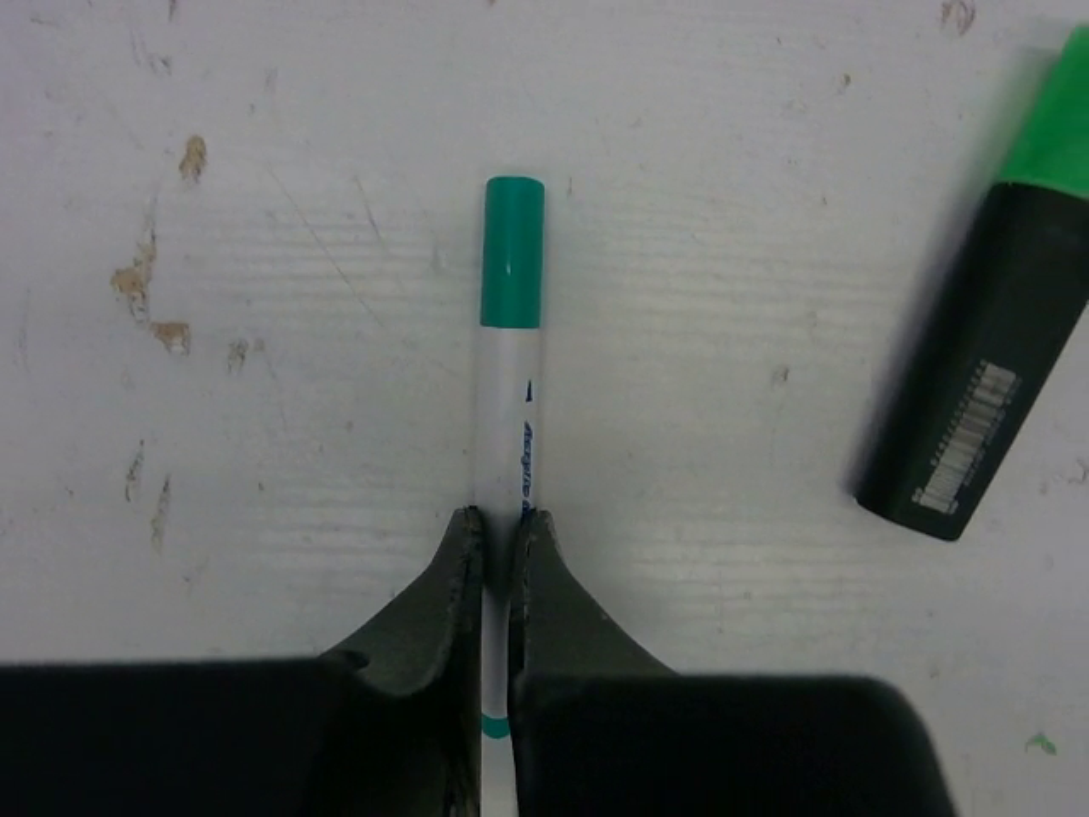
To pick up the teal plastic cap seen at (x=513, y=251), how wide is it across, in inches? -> Around 0.5 inches, I'd say.
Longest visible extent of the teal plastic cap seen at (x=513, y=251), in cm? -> I'd put the teal plastic cap seen at (x=513, y=251) at 3.0 centimetres.
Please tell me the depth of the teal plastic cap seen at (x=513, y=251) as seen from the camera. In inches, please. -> Somewhere near 5.1 inches.
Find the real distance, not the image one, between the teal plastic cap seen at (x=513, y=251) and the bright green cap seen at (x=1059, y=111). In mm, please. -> Around 109 millimetres, point to point.
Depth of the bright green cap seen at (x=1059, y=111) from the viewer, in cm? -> 12.7 centimetres from the camera.
